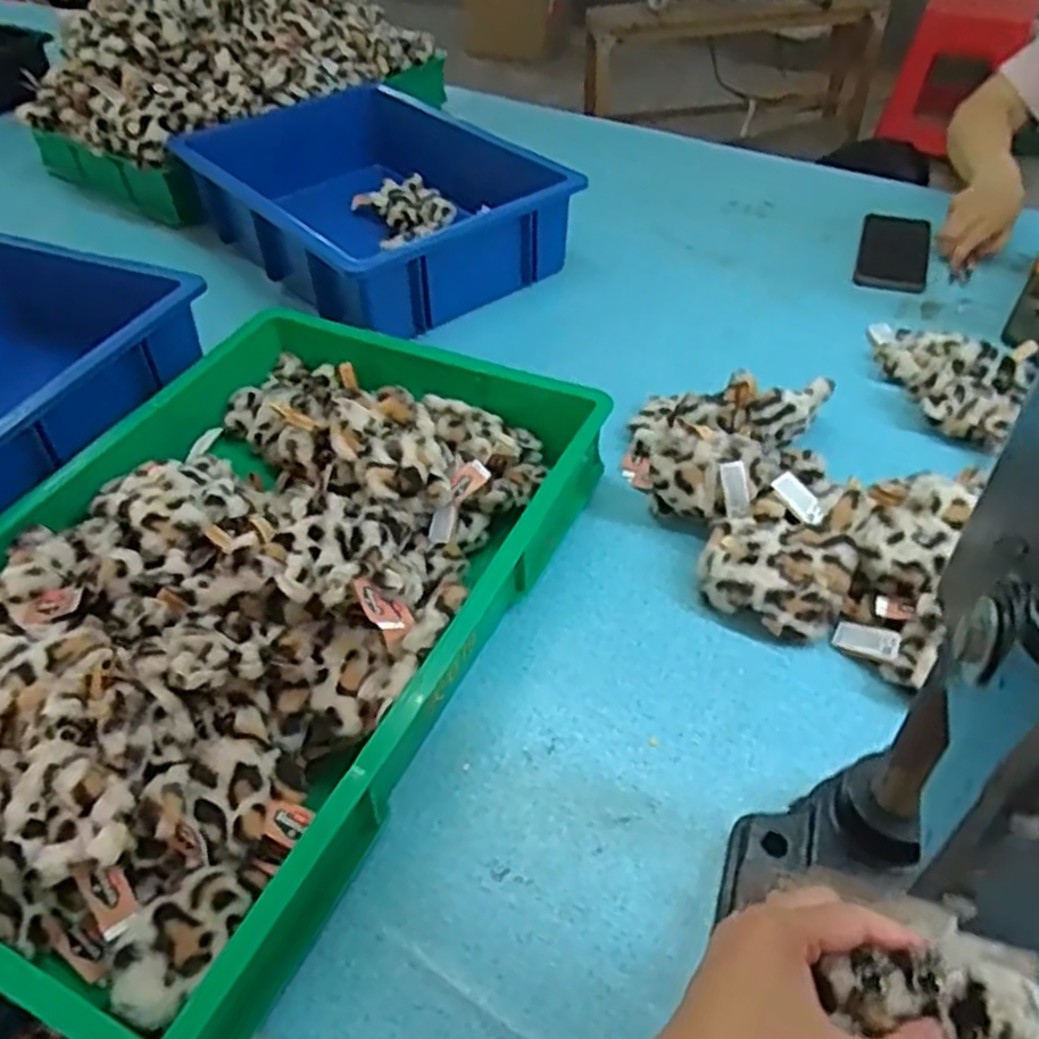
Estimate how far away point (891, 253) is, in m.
1.03
